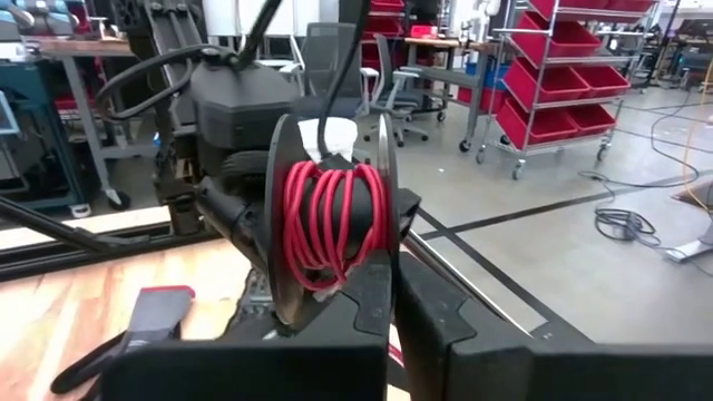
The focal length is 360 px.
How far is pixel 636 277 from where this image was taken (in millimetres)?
1865

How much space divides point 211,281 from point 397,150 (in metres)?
3.133

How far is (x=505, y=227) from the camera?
2289 millimetres

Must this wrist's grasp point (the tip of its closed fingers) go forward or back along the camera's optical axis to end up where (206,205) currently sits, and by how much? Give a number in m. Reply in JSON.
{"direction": "forward", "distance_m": 0.158}

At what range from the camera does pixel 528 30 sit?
2662 millimetres

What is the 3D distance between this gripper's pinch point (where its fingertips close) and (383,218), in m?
0.014

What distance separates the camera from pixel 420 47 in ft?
12.916

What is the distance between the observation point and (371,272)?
0.282 ft

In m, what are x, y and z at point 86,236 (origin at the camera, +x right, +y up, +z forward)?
(-0.447, -0.056, 0.587)

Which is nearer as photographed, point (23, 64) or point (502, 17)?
point (23, 64)

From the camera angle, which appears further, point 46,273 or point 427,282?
point 46,273

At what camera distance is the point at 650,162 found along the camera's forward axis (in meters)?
3.425

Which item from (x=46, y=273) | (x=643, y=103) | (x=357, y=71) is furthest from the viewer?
(x=643, y=103)

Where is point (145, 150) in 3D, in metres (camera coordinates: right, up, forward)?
(-1.410, 0.341, 2.372)

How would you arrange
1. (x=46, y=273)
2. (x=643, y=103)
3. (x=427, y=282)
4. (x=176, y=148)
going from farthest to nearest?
(x=643, y=103) → (x=46, y=273) → (x=176, y=148) → (x=427, y=282)

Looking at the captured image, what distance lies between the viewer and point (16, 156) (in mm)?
2013

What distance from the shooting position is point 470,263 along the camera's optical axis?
1940 millimetres

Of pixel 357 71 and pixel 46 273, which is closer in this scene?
pixel 46 273

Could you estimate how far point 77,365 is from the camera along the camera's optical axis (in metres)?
0.409

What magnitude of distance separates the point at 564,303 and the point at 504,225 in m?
0.703

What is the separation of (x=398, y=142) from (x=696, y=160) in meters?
2.870

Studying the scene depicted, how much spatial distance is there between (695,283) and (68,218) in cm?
345.6

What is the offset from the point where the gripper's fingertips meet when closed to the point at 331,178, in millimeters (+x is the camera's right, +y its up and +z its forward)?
(-19, 26, 10)

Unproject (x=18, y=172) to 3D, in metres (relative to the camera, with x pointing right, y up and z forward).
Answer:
(-1.940, 0.173, 2.038)

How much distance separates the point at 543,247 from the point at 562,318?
0.578 metres

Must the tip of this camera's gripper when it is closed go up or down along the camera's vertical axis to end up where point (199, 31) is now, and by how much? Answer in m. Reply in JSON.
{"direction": "up", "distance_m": 0.192}

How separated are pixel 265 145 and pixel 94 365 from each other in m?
0.384
